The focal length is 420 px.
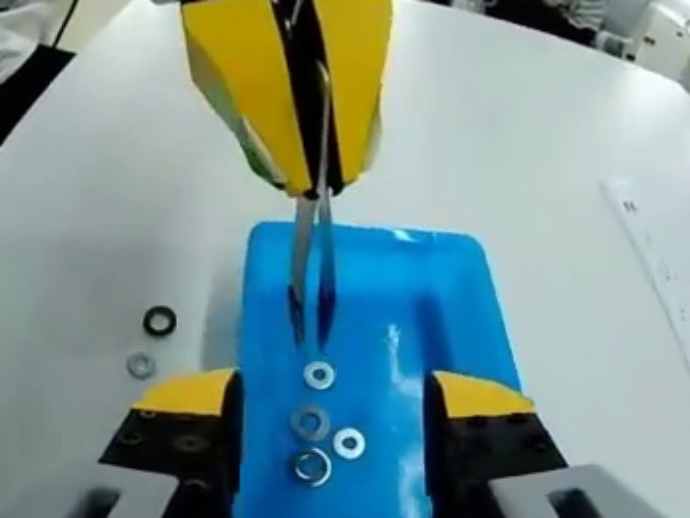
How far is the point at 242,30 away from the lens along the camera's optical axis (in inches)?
3.07

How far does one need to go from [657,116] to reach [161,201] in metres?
0.749

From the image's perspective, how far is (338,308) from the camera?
240 mm

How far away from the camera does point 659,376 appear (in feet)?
0.796

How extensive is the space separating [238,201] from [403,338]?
0.466 ft

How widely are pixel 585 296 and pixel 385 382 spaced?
173 millimetres

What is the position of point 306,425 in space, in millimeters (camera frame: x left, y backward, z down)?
(18, -196, 83)

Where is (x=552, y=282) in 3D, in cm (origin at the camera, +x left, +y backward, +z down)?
(-15.2, -28.3, 2.2)

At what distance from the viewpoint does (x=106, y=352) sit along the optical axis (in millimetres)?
197

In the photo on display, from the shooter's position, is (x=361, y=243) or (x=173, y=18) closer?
(x=361, y=243)

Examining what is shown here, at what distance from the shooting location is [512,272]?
0.927 ft

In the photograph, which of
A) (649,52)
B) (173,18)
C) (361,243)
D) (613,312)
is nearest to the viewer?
(361,243)

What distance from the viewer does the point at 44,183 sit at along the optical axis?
25.2 cm

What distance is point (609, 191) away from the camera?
0.367 meters

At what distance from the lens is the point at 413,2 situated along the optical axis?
1.996 ft

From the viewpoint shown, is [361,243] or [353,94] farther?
[361,243]

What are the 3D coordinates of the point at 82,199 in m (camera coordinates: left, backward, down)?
(0.184, -0.251, -0.035)

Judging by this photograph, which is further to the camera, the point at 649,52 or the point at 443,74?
the point at 649,52

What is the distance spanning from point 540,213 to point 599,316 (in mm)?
104

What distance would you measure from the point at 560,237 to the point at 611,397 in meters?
0.141

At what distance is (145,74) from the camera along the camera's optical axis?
0.353 meters

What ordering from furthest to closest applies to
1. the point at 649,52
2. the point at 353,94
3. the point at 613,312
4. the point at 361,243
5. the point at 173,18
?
the point at 649,52 > the point at 173,18 > the point at 613,312 > the point at 361,243 > the point at 353,94
